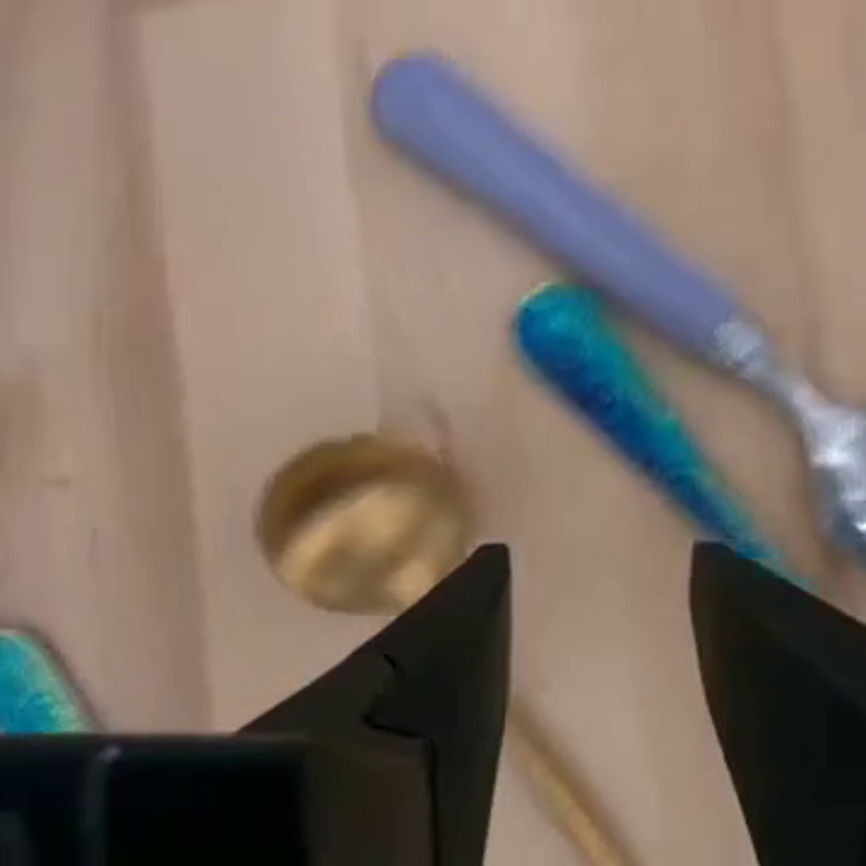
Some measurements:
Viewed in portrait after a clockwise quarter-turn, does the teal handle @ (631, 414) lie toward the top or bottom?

bottom

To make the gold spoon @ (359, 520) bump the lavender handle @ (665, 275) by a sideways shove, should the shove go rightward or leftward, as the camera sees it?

rightward

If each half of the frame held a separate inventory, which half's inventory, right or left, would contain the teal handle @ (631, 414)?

right

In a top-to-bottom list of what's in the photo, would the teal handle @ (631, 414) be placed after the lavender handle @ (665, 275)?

yes

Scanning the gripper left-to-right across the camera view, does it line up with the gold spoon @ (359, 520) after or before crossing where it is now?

before

